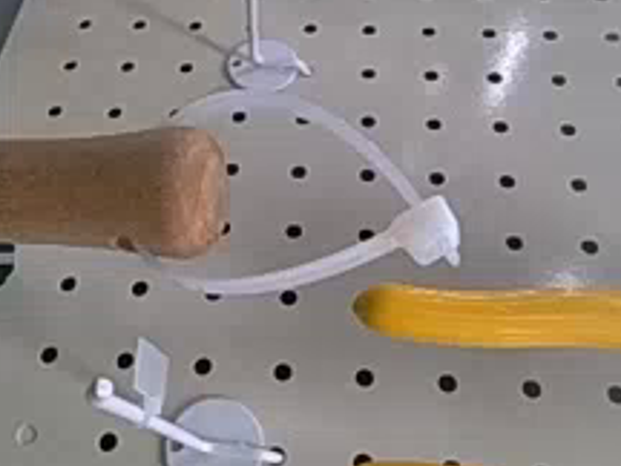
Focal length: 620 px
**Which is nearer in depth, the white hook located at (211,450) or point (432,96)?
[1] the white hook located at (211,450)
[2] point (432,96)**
[1]

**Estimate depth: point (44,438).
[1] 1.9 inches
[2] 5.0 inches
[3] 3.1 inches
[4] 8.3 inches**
[4]

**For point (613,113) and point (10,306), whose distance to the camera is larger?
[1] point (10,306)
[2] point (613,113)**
[2]

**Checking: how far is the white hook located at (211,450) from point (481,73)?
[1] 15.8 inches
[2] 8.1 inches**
[2]

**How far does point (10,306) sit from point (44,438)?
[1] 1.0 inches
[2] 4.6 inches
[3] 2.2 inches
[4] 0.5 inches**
[3]

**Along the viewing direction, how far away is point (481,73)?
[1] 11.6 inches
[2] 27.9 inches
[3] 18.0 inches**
[1]

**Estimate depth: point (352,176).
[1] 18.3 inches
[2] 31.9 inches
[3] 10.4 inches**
[3]

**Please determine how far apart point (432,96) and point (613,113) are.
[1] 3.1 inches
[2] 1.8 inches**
[1]

